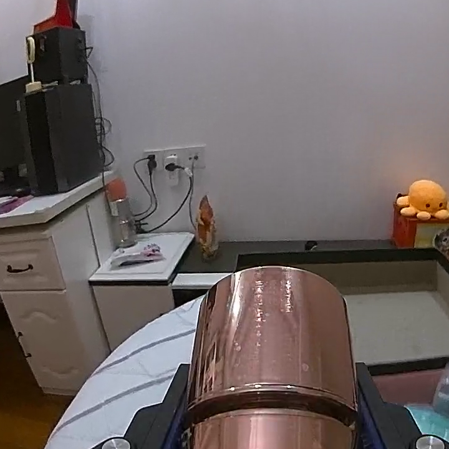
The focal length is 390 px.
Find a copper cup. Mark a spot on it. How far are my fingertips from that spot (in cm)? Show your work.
Where the fingertips would meet: pixel (267, 374), depth ≈ 13.1 cm
Copper cup: pixel (272, 405), depth ≈ 7.6 cm
Forward = object depth - fingertip depth = 7.6 - 13.1 = -5.5 cm
Right of the fingertips ≈ 0.1 cm
Down from the fingertips ≈ -0.8 cm
Total distance = sqrt(forward^2 + right^2 + down^2) = sqrt((-5.5)^2 + 0.1^2 + (-0.8)^2) = 5.6 cm
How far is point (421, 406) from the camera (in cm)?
28.3
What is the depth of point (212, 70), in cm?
126.2
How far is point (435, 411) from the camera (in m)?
0.278
